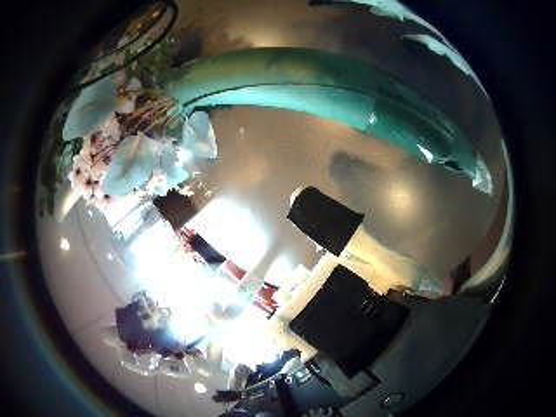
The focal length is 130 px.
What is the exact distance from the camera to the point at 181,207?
0.307 meters

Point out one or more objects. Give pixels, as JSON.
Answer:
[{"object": "bouquet", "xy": [139, 160]}]

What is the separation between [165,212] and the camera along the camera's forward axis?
27.4 cm

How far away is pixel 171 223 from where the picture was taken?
0.935 ft

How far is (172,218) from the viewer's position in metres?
0.287

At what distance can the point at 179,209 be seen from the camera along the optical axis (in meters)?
0.303

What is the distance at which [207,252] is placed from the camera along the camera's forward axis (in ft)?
3.509
